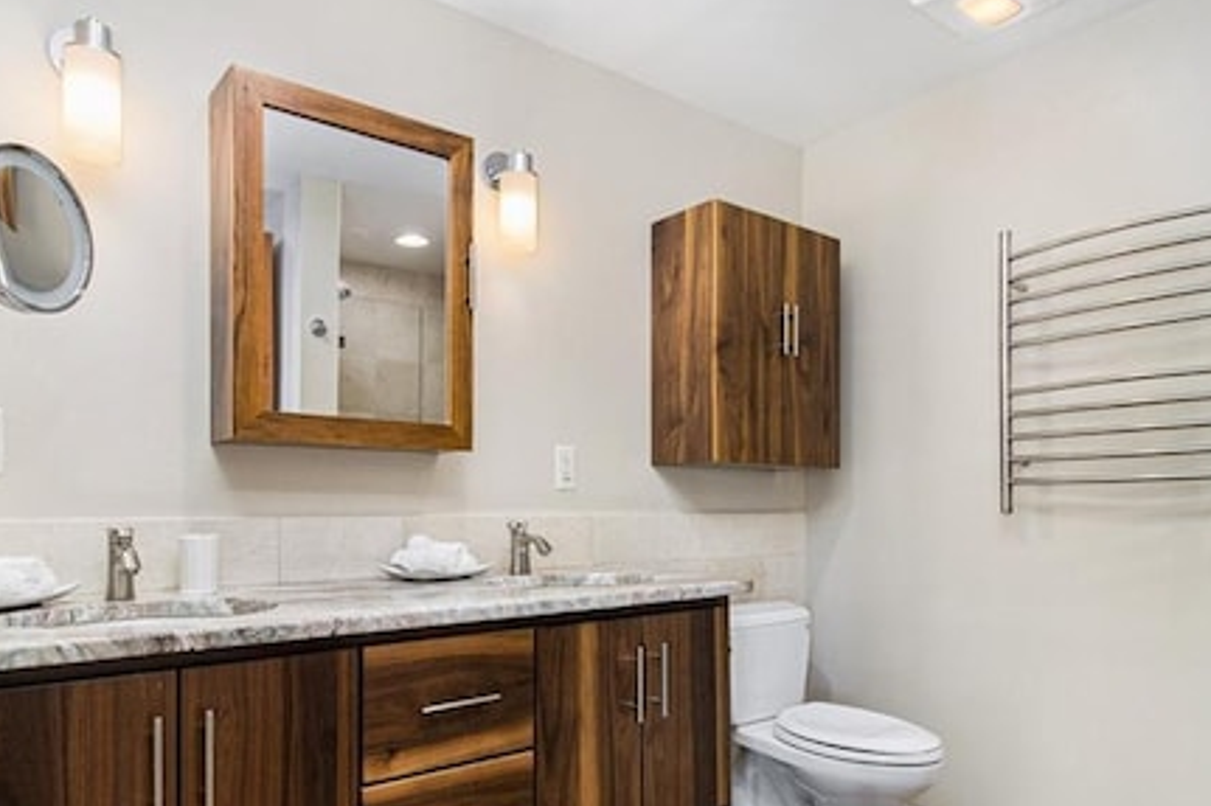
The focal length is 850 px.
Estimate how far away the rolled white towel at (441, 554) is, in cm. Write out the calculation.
Edges: (385, 566), (486, 566)
Physical span: about 23.4 cm
Apparent span = 486 - 385 = 101 px
Distance from the camera = focal length * physical span / apparent span = 850 * 23.4 / 101 = 196.9 cm
